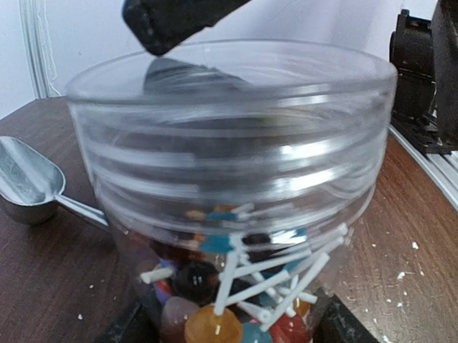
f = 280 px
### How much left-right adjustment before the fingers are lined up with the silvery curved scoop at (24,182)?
left: 17.5 centimeters

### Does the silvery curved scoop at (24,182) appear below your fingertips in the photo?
no

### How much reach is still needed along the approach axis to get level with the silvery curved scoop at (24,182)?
about 9.8 centimeters

